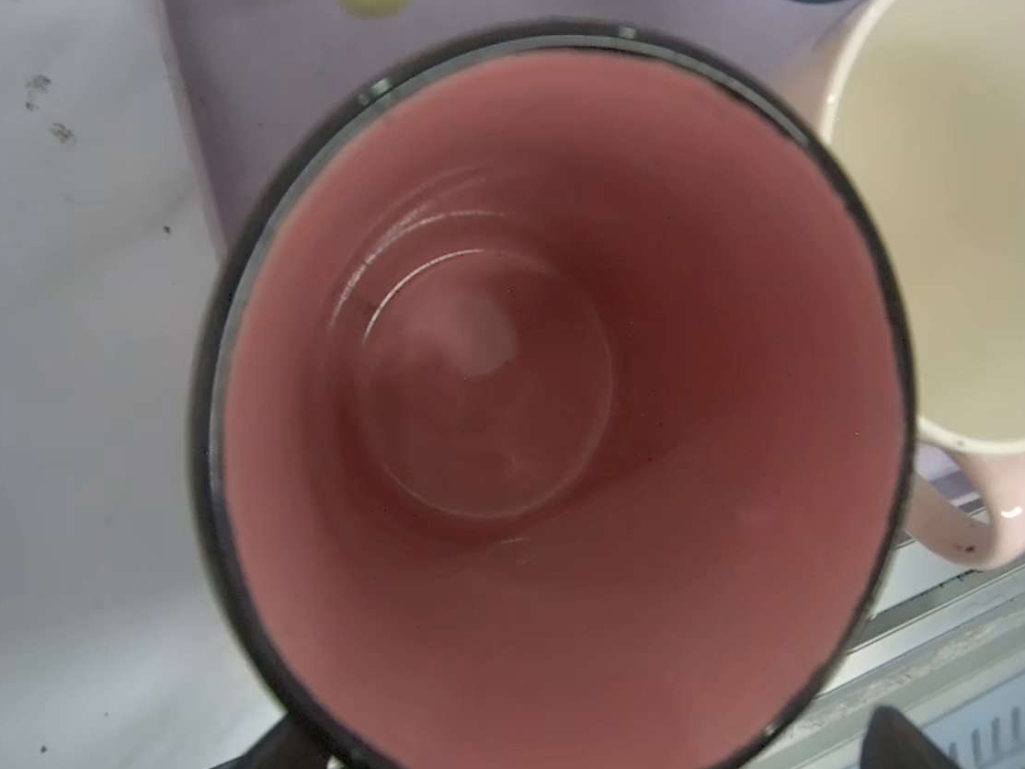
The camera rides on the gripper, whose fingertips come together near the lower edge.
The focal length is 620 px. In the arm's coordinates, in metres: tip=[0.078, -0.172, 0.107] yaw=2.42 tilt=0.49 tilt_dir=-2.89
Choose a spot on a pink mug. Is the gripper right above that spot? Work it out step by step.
Pink mug: at (553, 432)
Going straight down, the gripper lands at: (495, 551)
Error right in the image ≈ 0.014 m
Error up in the image ≈ 0.035 m
Image right, in the arm's axes = (cos(yaw), sin(yaw)) = (cos(2.42), sin(2.42)) = (-0.751, 0.661)
Image up, in the arm's axes = (-sin(yaw), cos(yaw)) = (-0.661, -0.751)
Move = error right × image right + error up × image up = 0.014 × (-0.751, 0.661) + 0.035 × (-0.661, -0.751) = (-0.034, -0.017) m
New position = tip + move = (0.078, -0.172) + (-0.034, -0.017) = (0.044, -0.189) m
Distance to move = √((-0.034)² + (-0.017)²) = 0.038 m
Lined up (within 0.02 m)? 0.038 ≥ 0.02, so no
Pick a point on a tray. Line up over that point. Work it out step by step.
Tray: at (229, 31)
Going straight down, the gripper lands at: (495, 551)
Error right in the image ≈ -0.067 m
Error up in the image ≈ 0.133 m
Image right, in the arm's axes = (cos(yaw), sin(yaw)) = (cos(2.42), sin(2.42)) = (-0.751, 0.661)
Image up, in the arm's axes = (-sin(yaw), cos(yaw)) = (-0.661, -0.751)
Move = error right × image right + error up × image up = -0.067 × (-0.751, 0.661) + 0.133 × (-0.661, -0.751) = (-0.038, -0.144) m
New position = tip + move = (0.078, -0.172) + (-0.038, -0.144) = (0.040, -0.316) m
Distance to move = √((-0.038)² + (-0.144)²) = 0.149 m
Lined up already (within 0.02 m)? 0.149 ≥ 0.02, so no
